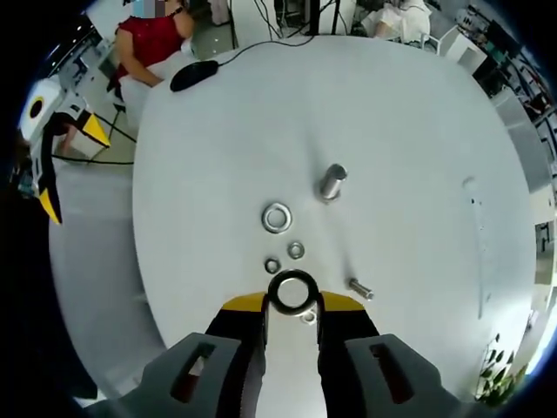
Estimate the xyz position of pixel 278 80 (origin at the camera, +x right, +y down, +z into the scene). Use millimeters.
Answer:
(-13, -233, 265)

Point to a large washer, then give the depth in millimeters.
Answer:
[276,217], 224 millimeters

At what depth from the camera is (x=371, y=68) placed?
26.7cm

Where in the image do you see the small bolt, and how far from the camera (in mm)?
[361, 289], 164 mm

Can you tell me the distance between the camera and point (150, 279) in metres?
0.218

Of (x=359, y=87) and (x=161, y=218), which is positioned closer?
(x=161, y=218)

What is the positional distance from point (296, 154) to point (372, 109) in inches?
6.28

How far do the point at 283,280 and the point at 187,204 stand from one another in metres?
0.183

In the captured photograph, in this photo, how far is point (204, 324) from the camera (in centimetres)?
20.4

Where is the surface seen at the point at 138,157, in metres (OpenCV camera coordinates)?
(-0.278, -0.106, 0.257)

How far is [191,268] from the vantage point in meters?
0.218

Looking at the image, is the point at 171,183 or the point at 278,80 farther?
the point at 278,80

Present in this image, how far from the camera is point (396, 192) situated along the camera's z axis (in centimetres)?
22.1

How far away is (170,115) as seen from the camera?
26.8 cm

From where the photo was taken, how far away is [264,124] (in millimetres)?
248

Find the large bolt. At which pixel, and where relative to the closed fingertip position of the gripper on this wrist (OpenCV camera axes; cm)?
[332, 180], offset (4.0, -9.2, 4.0)

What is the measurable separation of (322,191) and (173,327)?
0.292 metres

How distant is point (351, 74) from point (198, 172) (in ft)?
1.066

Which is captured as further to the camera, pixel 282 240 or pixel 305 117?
pixel 305 117

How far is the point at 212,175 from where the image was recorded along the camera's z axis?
0.238 metres
